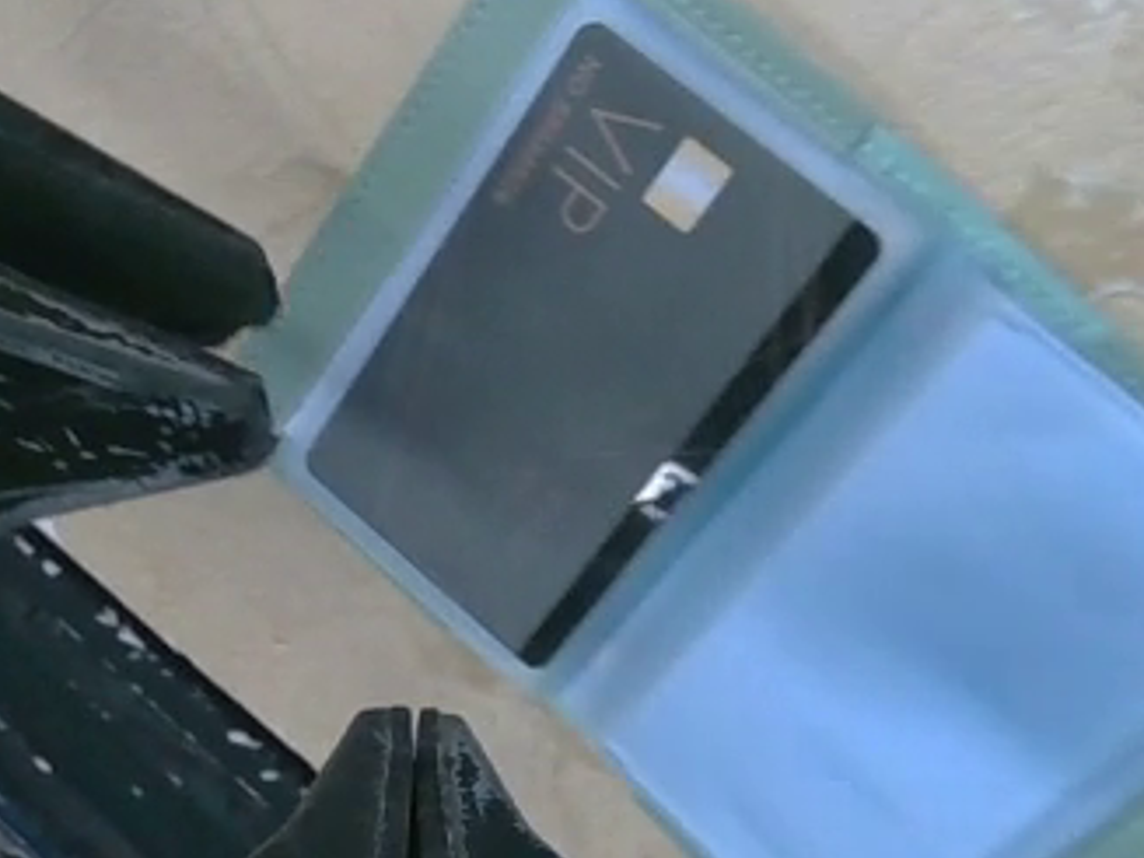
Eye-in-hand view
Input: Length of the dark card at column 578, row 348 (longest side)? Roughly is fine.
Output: 90 mm
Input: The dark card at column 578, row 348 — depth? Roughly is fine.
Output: 215 mm
